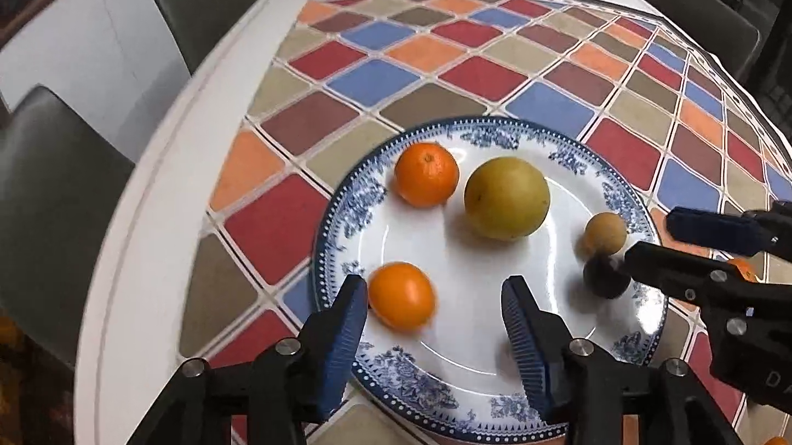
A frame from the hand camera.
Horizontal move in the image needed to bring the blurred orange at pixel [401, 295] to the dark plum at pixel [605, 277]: right.
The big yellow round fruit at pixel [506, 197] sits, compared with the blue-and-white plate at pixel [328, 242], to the right in the photo.
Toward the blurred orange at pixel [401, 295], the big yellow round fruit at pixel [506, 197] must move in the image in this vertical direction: down.
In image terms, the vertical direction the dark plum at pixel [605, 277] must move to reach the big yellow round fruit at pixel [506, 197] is up.
